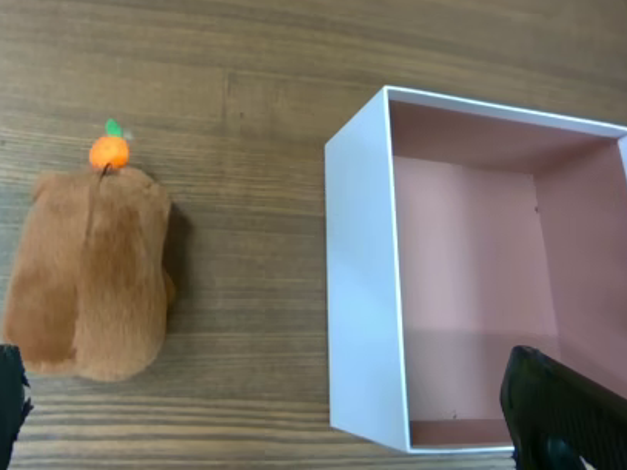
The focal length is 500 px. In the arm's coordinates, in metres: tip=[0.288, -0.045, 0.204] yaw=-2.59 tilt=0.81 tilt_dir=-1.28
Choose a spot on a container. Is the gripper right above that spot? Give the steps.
Container: at (496, 245)
Where the gripper would land: (167, 363)
Error right in the image: about 0.242 m
Error up in the image: about 0.087 m
Image right, in the arm's axes = (cos(yaw), sin(yaw)) = (cos(-2.59), sin(-2.59)) = (-0.852, -0.524)
Image up, in the arm's axes = (-sin(yaw), cos(yaw)) = (0.524, -0.852)
Move = error right * image right + error up * image up = 0.242 * (-0.852, -0.524) + 0.087 * (0.524, -0.852) = (-0.161, -0.201) m
Target = tip + move = (0.288, -0.045) + (-0.161, -0.201) = (0.127, -0.246) m
Distance to move = sqrt((-0.161)^2 + (-0.201)^2) = 0.258 m
Lined up (within 0.02 m)? 0.258 >= 0.02, so no
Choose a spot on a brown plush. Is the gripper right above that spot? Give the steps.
Brown plush: at (88, 299)
Where the gripper would land: (167, 363)
Error right in the image: about -0.043 m
Error up in the image: about 0.026 m
Image right, in the arm's axes = (cos(yaw), sin(yaw)) = (cos(-2.59), sin(-2.59)) = (-0.852, -0.524)
Image up, in the arm's axes = (-sin(yaw), cos(yaw)) = (0.524, -0.852)
Move = error right * image right + error up * image up = -0.043 * (-0.852, -0.524) + 0.026 * (0.524, -0.852) = (0.050, 0.000) m
Target = tip + move = (0.288, -0.045) + (0.050, 0.000) = (0.338, -0.045) m
Distance to move = sqrt(0.050^2 + 0.000^2) = 0.050 m
Lined up (within 0.02 m)? 0.050 >= 0.02, so no
